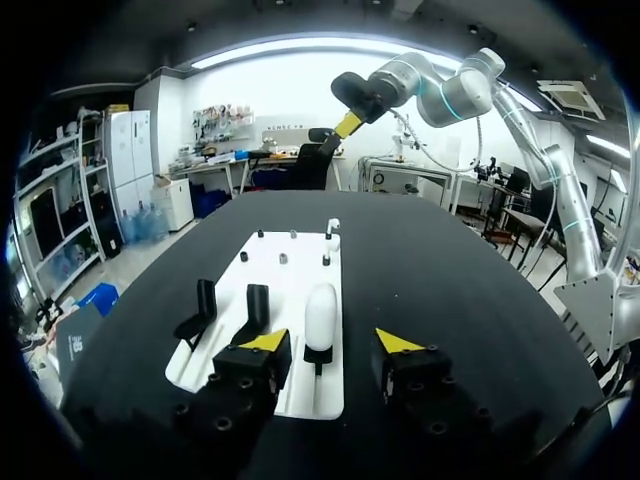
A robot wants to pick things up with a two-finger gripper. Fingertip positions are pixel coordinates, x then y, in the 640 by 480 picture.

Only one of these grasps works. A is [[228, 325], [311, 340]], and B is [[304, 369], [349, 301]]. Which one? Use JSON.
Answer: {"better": "B", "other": "finger_hits_object"}

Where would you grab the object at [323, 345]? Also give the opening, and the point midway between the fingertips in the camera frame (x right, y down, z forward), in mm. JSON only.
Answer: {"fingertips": [[292, 327], [349, 334]], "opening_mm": 46, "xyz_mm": [-11, 62, 156]}

